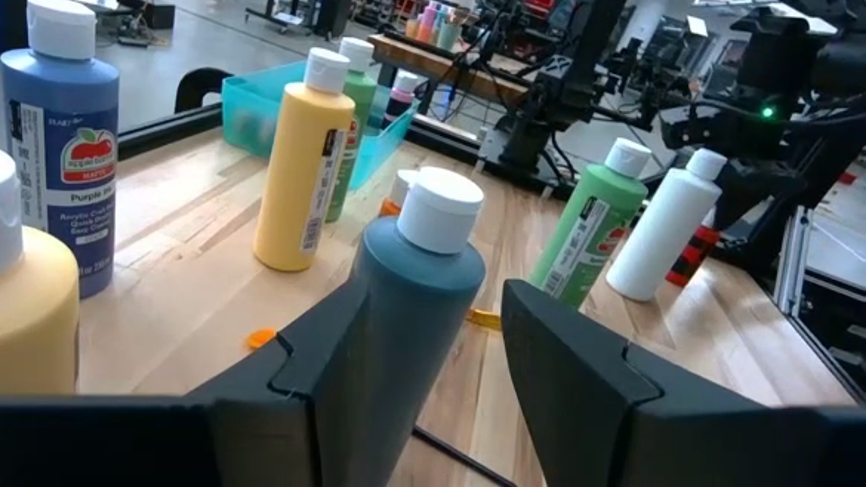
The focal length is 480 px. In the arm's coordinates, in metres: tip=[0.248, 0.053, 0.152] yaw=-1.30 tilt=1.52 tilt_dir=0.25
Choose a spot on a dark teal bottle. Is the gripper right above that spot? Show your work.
Dark teal bottle: pixel (415, 310)
Spot straight below the gripper: below the image
Error right in the image ≈ 0.006 m
Error up in the image ≈ 0.049 m
Image right, in the arm's axes = (cos(yaw), sin(yaw)) = (cos(-1.30), sin(-1.30)) = (0.267, -0.964)
Image up, in the arm's axes = (-sin(yaw), cos(yaw)) = (0.964, 0.267)
Move = error right × image right + error up × image up = 0.006 × (0.267, -0.964) + 0.049 × (0.964, 0.267) = (0.049, 0.007) m
Target = tip + move = (0.248, 0.053) + (0.049, 0.007) = (0.297, 0.060) m
Length of the move = √(0.049² + 0.007²) = 0.049 m
Lined up (within 0.02 m)? 0.049 ≥ 0.02, so no
